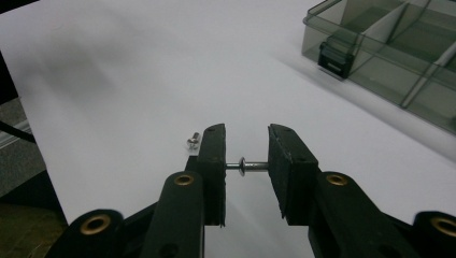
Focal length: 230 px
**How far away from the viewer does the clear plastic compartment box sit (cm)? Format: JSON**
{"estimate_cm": 14.9}

